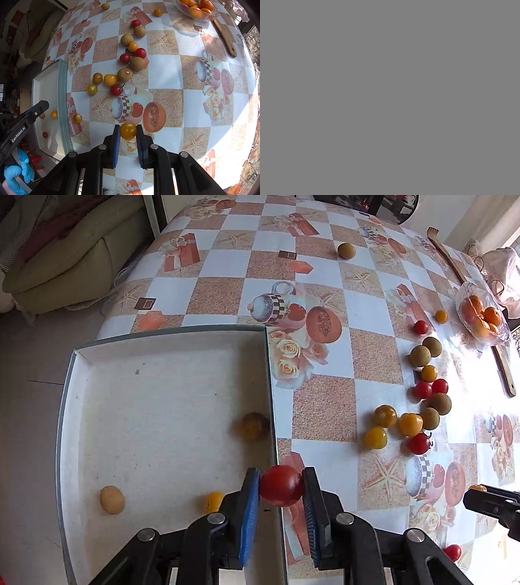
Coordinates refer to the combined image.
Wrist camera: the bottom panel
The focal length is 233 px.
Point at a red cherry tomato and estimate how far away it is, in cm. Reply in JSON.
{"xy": [282, 485], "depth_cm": 11.0}
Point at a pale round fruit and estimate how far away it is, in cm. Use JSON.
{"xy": [112, 499], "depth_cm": 14.8}
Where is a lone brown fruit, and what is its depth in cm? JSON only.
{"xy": [345, 251], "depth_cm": 27.0}
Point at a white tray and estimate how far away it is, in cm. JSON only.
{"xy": [166, 398], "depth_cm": 19.8}
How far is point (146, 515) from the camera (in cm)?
16.7
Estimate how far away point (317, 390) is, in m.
0.223
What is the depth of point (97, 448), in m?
0.175
